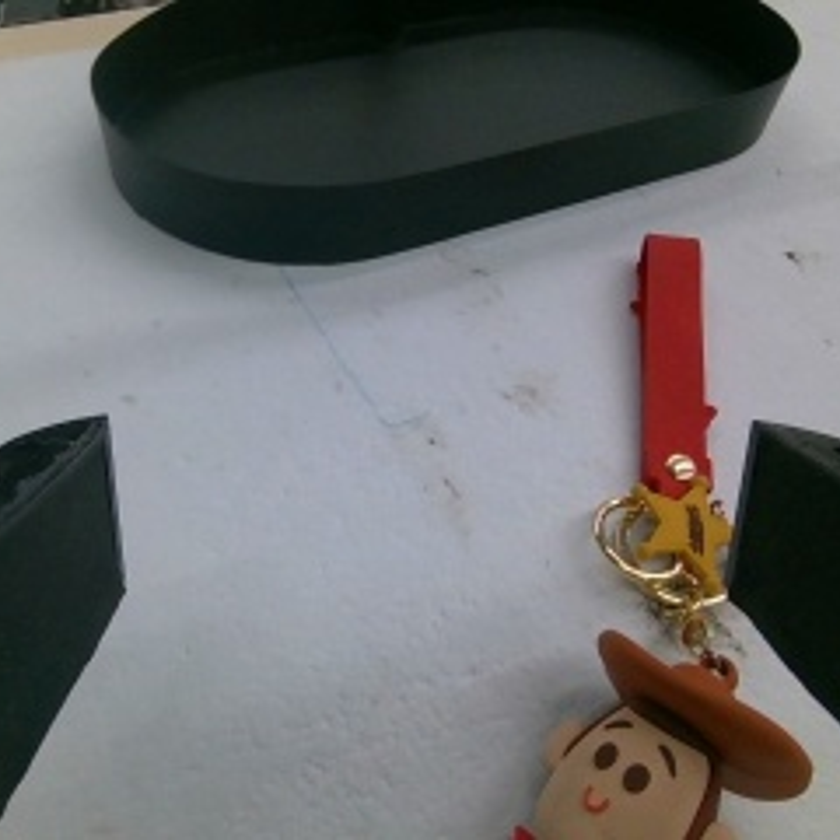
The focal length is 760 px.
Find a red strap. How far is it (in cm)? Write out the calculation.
Location: (666, 306)
Edges: (641, 366), (700, 364)
Apparent span = √((700 - 641)² + (366 - 364)²) = 59 px
Real span ≈ 1.8 cm
Depth = focal length · real span / apparent span = 760 · 1.8 / 59 = 23.2 cm
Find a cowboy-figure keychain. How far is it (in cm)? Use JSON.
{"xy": [645, 764], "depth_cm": 13.7}
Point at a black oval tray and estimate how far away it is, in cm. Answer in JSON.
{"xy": [337, 131], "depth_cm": 30.9}
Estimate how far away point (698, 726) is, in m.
0.136
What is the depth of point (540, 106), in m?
0.329
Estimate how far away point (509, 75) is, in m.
0.347
